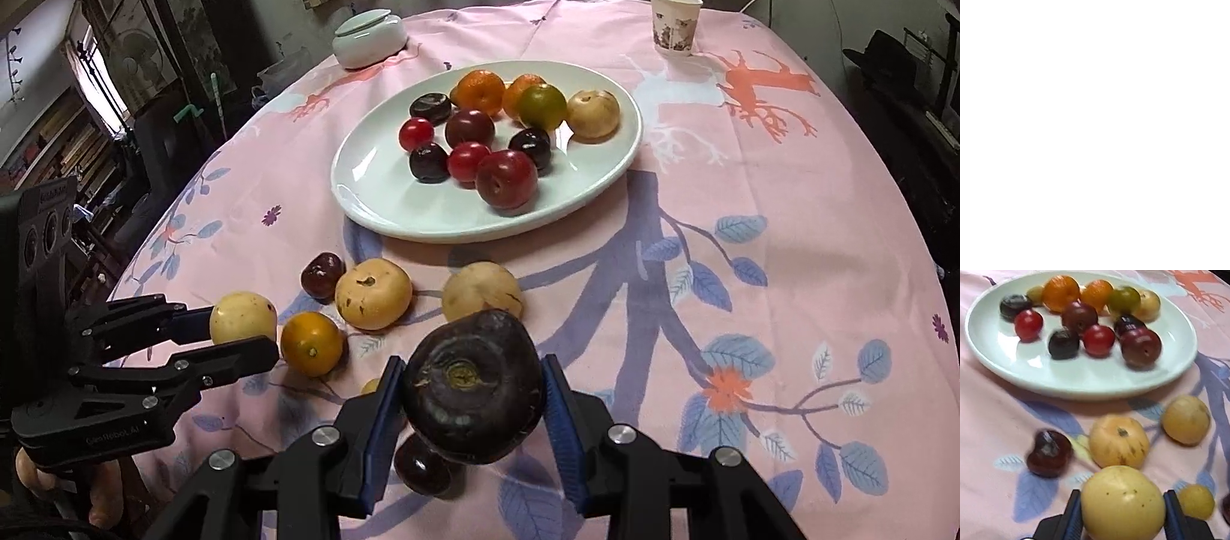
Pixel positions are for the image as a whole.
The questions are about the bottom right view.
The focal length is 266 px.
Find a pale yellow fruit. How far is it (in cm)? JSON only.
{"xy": [1122, 508], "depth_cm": 9.6}
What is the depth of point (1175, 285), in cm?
43.8
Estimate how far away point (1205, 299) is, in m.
0.427
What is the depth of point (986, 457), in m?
0.177
